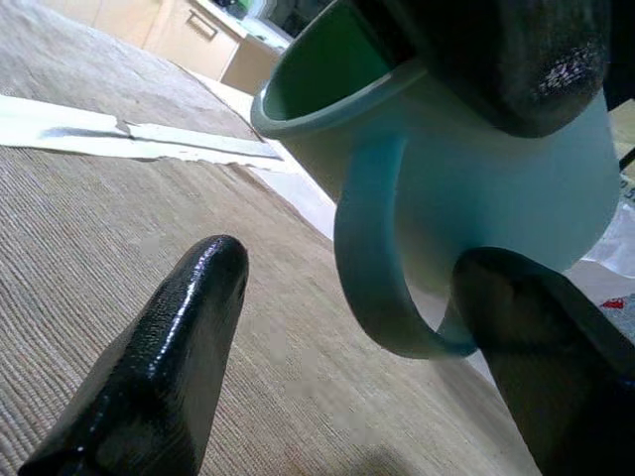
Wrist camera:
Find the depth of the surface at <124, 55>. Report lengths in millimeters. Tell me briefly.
The camera is separated from the surface at <124, 55> by 350 mm.
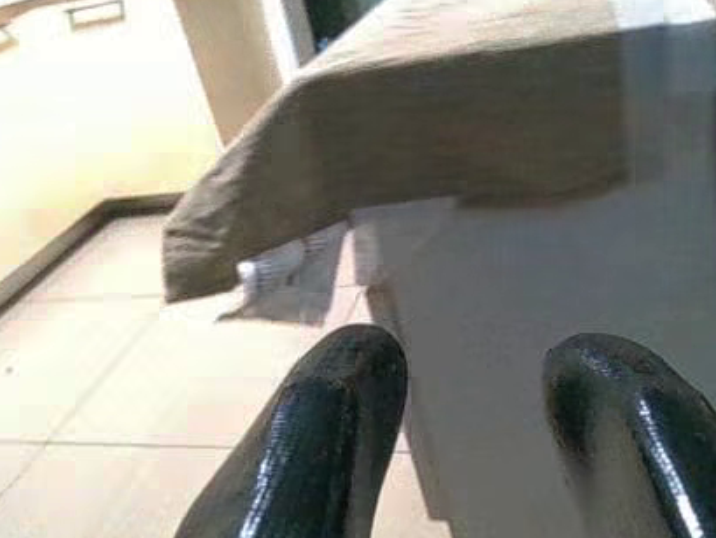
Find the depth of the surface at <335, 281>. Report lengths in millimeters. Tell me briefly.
The camera is separated from the surface at <335, 281> by 448 mm.
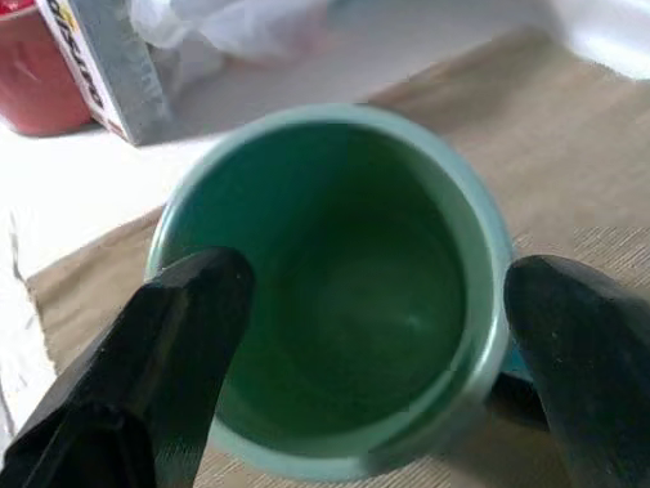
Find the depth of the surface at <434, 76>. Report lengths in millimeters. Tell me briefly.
The camera is separated from the surface at <434, 76> by 317 mm.
